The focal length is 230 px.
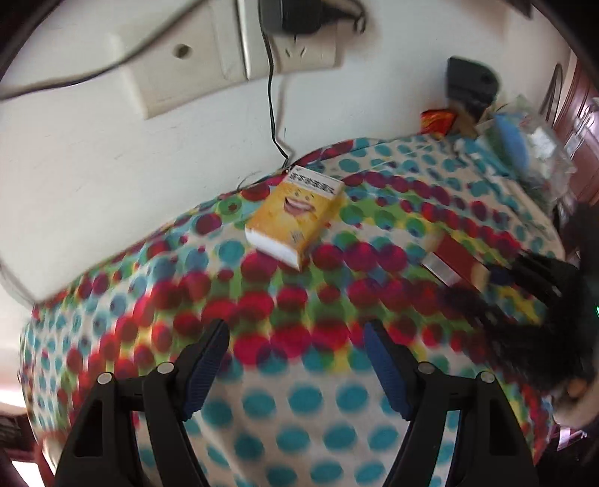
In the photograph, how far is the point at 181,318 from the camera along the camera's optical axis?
0.169 meters

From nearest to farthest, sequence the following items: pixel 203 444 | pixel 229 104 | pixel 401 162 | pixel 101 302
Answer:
pixel 203 444 < pixel 229 104 < pixel 101 302 < pixel 401 162

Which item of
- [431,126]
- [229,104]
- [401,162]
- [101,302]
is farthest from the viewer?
[431,126]

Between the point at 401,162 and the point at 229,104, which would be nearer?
the point at 229,104

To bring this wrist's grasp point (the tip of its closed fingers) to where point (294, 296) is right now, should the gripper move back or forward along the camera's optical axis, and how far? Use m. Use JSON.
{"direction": "forward", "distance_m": 0.053}

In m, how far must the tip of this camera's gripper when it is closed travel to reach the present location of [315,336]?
0.047

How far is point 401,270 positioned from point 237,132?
19.6cm

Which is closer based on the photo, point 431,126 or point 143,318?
point 143,318

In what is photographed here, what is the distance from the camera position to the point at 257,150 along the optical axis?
21.4cm

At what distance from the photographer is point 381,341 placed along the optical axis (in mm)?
88

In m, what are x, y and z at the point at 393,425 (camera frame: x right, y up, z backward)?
(0.076, -0.128, -0.131)

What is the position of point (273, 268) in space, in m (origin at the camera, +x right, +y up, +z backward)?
(-0.019, -0.008, -0.195)

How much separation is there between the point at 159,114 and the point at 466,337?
0.319 meters

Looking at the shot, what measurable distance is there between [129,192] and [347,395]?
0.832 feet

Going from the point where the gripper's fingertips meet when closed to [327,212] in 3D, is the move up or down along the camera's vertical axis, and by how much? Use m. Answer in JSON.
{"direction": "up", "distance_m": 0.074}

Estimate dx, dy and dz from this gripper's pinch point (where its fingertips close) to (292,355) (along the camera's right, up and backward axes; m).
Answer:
(-0.002, -0.038, -0.031)

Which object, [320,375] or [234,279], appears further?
[234,279]

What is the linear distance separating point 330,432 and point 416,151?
352mm

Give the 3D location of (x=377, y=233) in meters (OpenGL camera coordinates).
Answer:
(0.078, 0.024, -0.209)

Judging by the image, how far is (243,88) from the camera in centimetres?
14.9

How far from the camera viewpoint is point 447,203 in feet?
0.748

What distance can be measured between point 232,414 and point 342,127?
307mm

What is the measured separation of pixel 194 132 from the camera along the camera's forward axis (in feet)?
0.528

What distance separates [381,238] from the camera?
0.206m

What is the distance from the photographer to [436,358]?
15.3cm

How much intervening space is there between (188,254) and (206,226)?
0.034m

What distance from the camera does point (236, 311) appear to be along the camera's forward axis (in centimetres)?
17.8
